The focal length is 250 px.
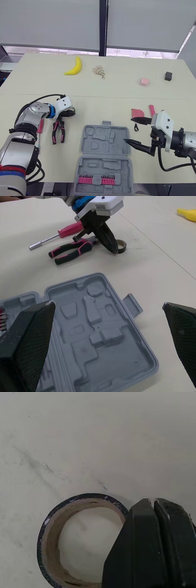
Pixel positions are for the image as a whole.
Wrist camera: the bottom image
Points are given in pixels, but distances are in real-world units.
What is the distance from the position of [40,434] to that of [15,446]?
0.01m

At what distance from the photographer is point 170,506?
0.09 meters

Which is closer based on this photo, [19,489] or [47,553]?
[47,553]

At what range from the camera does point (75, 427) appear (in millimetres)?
128

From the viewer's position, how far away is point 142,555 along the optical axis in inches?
2.46

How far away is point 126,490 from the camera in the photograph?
0.11 m

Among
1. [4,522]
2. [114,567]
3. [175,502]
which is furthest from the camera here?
[4,522]

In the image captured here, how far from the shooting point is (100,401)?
128 millimetres

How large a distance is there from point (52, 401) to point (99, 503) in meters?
0.06

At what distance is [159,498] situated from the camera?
106 millimetres

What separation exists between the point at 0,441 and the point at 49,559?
0.231 feet

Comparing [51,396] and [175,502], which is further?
[51,396]

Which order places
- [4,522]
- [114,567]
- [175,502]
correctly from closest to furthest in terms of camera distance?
[114,567] → [175,502] → [4,522]

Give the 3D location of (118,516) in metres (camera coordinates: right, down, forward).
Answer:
(0.009, 0.011, 0.107)

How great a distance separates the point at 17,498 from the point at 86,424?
0.05m

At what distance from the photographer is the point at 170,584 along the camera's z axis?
60 mm

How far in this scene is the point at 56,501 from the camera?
0.12 meters

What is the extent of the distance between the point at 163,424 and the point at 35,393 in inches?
2.89

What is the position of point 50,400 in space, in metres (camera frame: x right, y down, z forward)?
(-0.025, -0.048, 0.137)

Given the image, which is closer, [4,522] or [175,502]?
[175,502]

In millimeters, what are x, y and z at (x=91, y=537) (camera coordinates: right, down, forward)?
(-2, 20, 109)

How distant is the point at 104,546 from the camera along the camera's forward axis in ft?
0.35

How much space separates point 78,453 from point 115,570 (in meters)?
0.07
